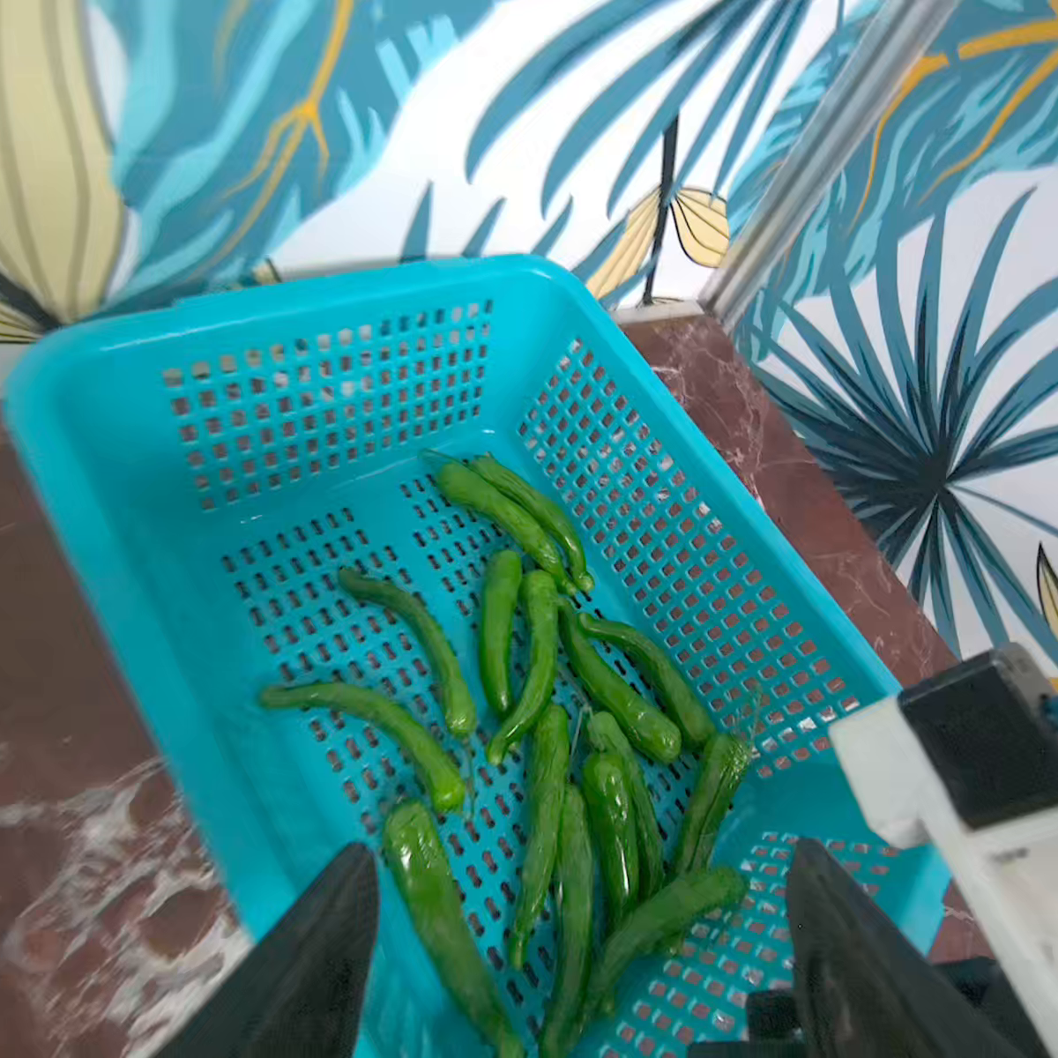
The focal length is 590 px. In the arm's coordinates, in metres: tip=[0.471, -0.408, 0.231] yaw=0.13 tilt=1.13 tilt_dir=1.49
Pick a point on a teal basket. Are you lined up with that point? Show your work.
Teal basket: at (100, 365)
Going straight down, the gripper lands at: (378, 931)
Gap right in the image ≈ -0.144 m
Gap up in the image ≈ 0.156 m
Image right, in the arm's axes = (cos(yaw), sin(yaw)) = (cos(0.13), sin(0.13)) = (0.992, 0.130)
Image up, in the arm's axes = (-sin(yaw), cos(yaw)) = (-0.130, 0.992)
Move = gap right * image right + gap up * image up = -0.144 * (0.992, 0.130) + 0.156 * (-0.130, 0.992) = (-0.163, 0.136) m
Target = tip + move = (0.471, -0.408) + (-0.163, 0.136) = (0.308, -0.272) m
Distance to move = sqrt((-0.163)^2 + 0.136^2) = 0.212 m
Lined up (within 0.02 m)? 0.212 >= 0.02, so no
